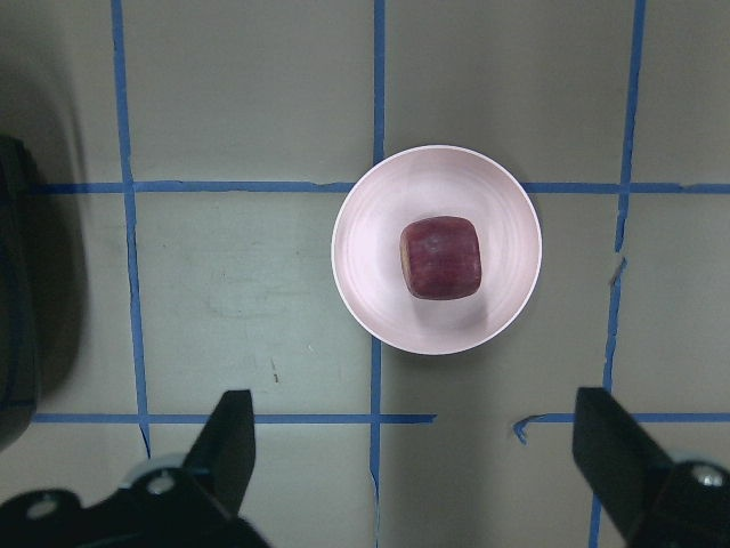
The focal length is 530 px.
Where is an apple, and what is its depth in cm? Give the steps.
Pixel: (441, 257)
Endpoints: (437, 218), (444, 299)
Size in pixels = √((444 − 437)² + (299 − 218)²) = 81 px
Real size ≈ 7.0 cm
Depth = focal length × real size / size in pixels = 530 × 7.0 / 81 = 45.8 cm
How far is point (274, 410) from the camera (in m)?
0.546
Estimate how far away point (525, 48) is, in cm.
49.2
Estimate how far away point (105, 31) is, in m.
0.481
